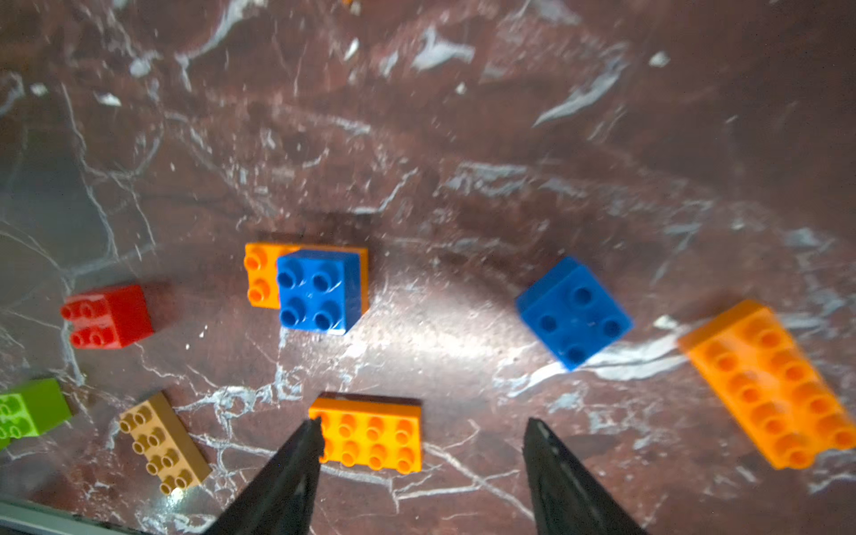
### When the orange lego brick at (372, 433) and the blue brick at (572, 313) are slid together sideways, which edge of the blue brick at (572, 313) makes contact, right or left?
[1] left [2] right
[1]

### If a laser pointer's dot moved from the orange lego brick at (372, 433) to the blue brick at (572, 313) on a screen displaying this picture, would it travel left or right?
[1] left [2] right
[2]

